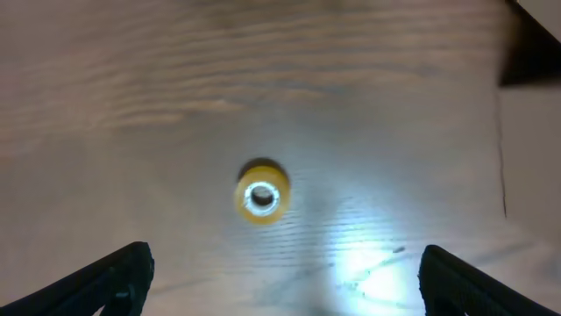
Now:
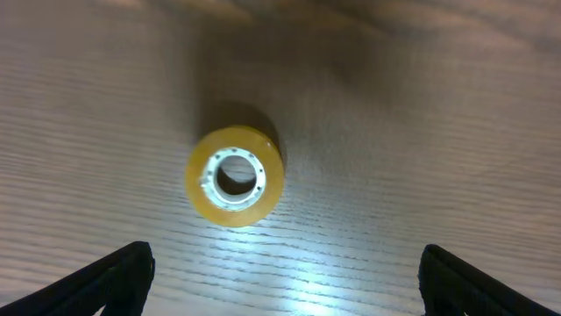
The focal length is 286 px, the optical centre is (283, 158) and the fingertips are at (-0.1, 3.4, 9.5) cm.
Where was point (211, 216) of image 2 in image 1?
[255, 221]
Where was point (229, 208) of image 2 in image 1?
[263, 214]
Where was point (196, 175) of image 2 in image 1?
[241, 201]
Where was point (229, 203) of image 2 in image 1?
[263, 211]
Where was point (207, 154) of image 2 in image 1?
[244, 189]
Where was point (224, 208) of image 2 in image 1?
[261, 215]
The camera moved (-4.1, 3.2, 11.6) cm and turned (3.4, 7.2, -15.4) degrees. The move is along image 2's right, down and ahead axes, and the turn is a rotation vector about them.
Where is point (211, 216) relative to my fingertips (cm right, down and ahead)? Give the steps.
In image 1: (255, 221)
Lens distortion: small
Corrected for the turn = (255, 221) rotated by (-3.4, -7.2, 15.4) degrees = (199, 226)
Parallax in x = 199 - 211 = -12 px
Pixels from centre = 199 - 283 = -84 px
Depth = (focal length * move right - pixels from centre * move ahead) / parallax = (286 * (-4.1) - (-84) * 11.6) / (-12) = (-1172.6 - (-974.4)) / (-12) = -198.2 / (-12) = 16.5 cm
Right of the camera = (x - centre x) * depth / focal length = (211 - 283) * 16.5 / 286 = -4.2 cm
Down from the camera = (y - centre y) * depth / focal length = (216 - 158) * 16.5 / 286 = 3.3 cm
Offset = (right, down, depth) - fingertips = (-4.2, 3.3, 16.5) - (-0.1, 3.4, 9.5) = (-4.1, -0.1, 7.0) cm
Between the fingers? no
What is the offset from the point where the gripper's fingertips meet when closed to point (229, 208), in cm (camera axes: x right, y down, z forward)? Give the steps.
In image 1: (263, 214)
Lens distortion: small
Corrected for the turn = (263, 214) rotated by (-3.4, -7.2, 15.4) degrees = (209, 220)
Parallax in x = 209 - 229 = -20 px
Pixels from centre = 209 - 283 = -74 px
Depth = (focal length * move right - pixels from centre * move ahead) / parallax = (286 * (-4.1) - (-74) * 11.6) / (-20) = (-1172.6 - (-858.4)) / (-20) = -314.2 / (-20) = 15.7 cm
Right of the camera = (x - centre x) * depth / focal length = (229 - 283) * 15.7 / 286 = -3.0 cm
Down from the camera = (y - centre y) * depth / focal length = (208 - 158) * 15.7 / 286 = 2.7 cm
Offset = (right, down, depth) - fingertips = (-3.0, 2.7, 15.7) - (-0.1, 3.4, 9.5) = (-2.9, -0.7, 6.2) cm
Between the fingers? no
